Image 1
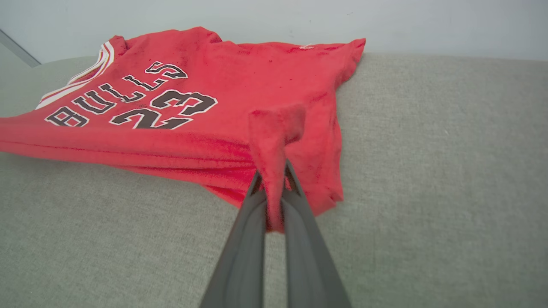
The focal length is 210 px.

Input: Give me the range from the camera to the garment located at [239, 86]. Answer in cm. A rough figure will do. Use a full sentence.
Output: The camera is separated from the garment located at [239, 86] by 25 cm.
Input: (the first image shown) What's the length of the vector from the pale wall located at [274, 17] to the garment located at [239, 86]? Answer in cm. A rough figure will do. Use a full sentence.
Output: As the crow flies, the pale wall located at [274, 17] to the garment located at [239, 86] is 24 cm.
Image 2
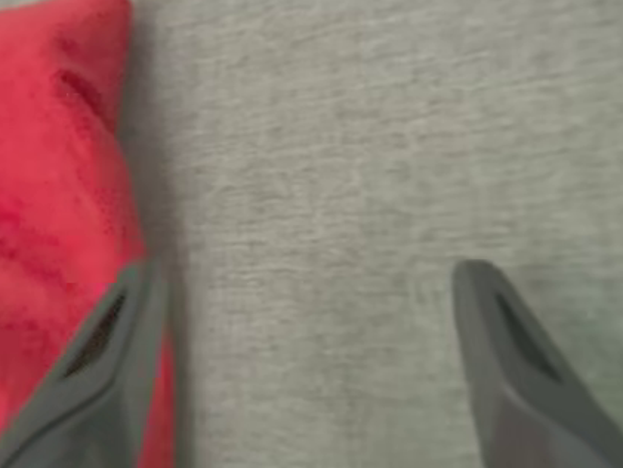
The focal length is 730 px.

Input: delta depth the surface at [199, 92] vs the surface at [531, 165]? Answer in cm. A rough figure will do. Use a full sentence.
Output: Subtracting the depth of the surface at [531, 165] from that of the surface at [199, 92] gives 3 cm.
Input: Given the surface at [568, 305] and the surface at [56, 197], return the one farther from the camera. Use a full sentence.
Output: Between the surface at [568, 305] and the surface at [56, 197], the object deeper in the scene is the surface at [56, 197].
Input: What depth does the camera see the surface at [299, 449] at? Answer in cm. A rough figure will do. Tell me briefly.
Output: The surface at [299, 449] sits 13 cm from the camera.
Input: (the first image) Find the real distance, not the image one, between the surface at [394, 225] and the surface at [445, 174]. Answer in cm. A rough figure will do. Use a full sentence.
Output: A straight line from the surface at [394, 225] to the surface at [445, 174] would be 6 cm long.
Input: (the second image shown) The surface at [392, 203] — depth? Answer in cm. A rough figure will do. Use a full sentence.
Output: The range from the camera to the surface at [392, 203] is 13 cm.
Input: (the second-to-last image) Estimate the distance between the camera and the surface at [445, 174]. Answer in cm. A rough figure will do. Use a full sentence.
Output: The z-distance from the camera to the surface at [445, 174] is 16 cm.
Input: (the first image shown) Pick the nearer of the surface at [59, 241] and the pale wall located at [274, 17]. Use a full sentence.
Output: Depth-wise, of the surface at [59, 241] and the pale wall located at [274, 17], the nearer is the surface at [59, 241].
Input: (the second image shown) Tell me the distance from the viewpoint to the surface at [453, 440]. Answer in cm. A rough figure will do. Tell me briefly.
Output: The depth of the surface at [453, 440] is 12 cm.
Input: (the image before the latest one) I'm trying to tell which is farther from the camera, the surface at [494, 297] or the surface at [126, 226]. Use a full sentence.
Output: Comparing the surface at [494, 297] with the surface at [126, 226], the object at greater depth is the surface at [126, 226].
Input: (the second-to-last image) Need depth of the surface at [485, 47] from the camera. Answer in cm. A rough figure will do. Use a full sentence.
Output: Relative to the camera, the surface at [485, 47] sits at a depth of 35 cm.
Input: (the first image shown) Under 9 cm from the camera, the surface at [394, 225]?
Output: No
